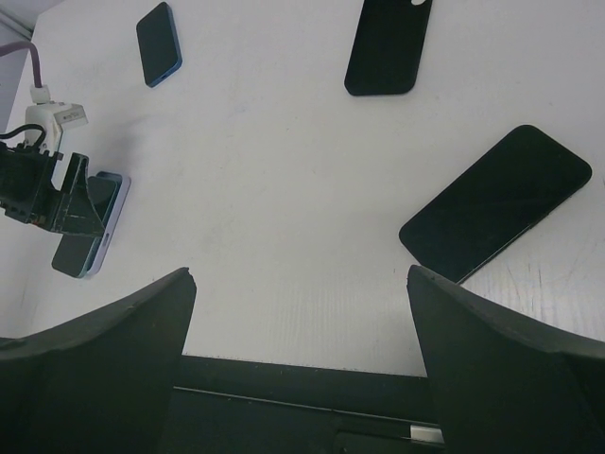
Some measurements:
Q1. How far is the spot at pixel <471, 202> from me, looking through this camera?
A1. around 31 centimeters

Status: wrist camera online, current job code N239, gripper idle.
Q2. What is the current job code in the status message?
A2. N239

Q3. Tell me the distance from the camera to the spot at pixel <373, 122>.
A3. around 39 centimeters

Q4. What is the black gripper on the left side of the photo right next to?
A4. A stack of phone-like slabs

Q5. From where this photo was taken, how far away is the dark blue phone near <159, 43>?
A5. around 60 centimeters

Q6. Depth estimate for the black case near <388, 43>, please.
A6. around 40 centimeters

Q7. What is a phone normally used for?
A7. It is used for making calls, sending messages and running apps.

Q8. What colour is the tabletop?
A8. White or light grey

